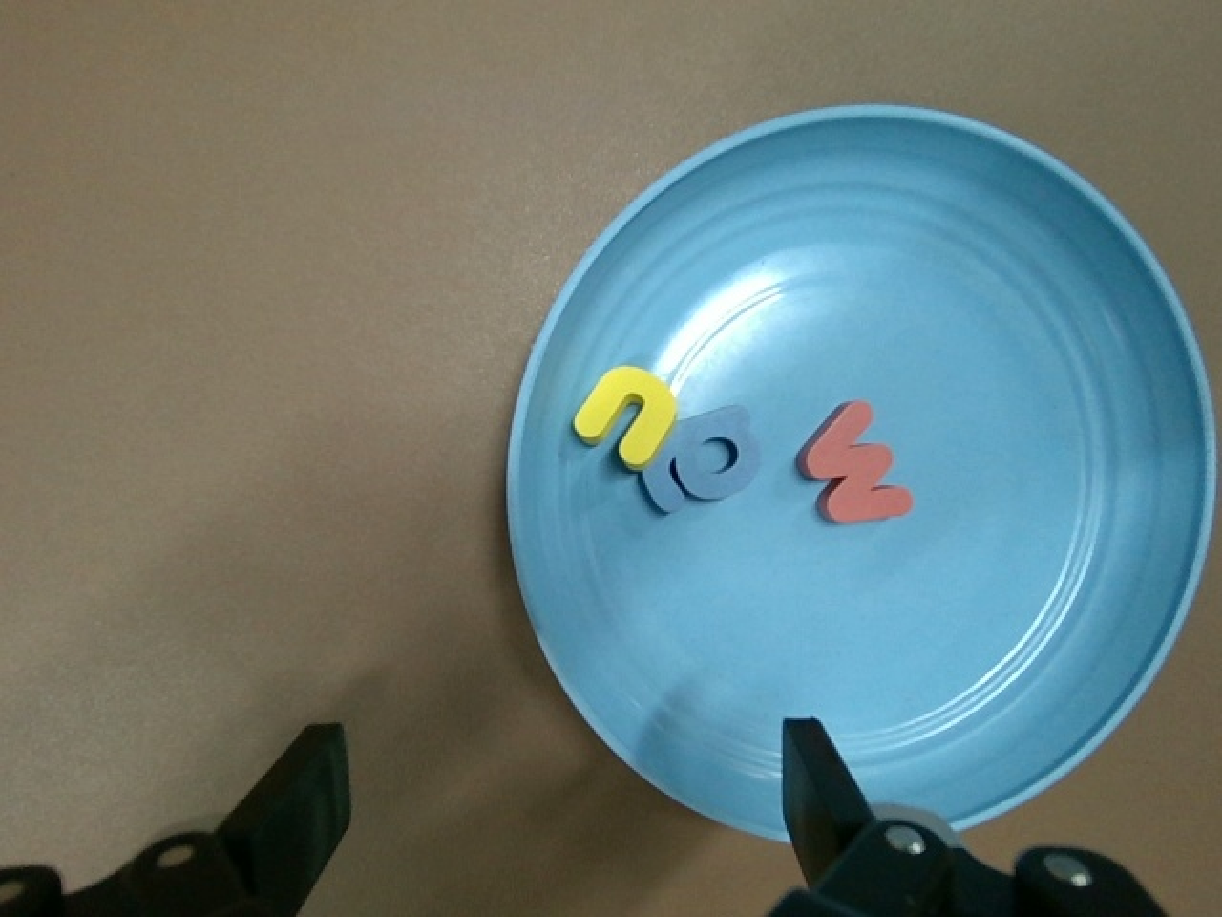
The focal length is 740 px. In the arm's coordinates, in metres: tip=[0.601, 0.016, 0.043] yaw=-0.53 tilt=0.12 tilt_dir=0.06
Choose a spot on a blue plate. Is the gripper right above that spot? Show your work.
Blue plate: pixel (909, 262)
Going straight down, the gripper lands at: (562, 696)
Offset right in the picture ~ 0.102 m
Offset up in the picture ~ 0.113 m
Picture right, in the arm's axes = (cos(yaw), sin(yaw)) = (cos(-0.53), sin(-0.53)) = (0.863, -0.506)
Picture up, in the arm's axes = (-sin(yaw), cos(yaw)) = (0.506, 0.863)
Move = offset right * picture right + offset up * picture up = 0.102 * (0.863, -0.506) + 0.113 * (0.506, 0.863) = (0.145, 0.046) m
New position = tip + move = (0.601, 0.016) + (0.145, 0.046) = (0.746, 0.062) m
Distance to move = sqrt(0.145**2 + 0.046**2) = 0.152 m
Lined up (within 0.02 m)? 0.152 >= 0.02, so no
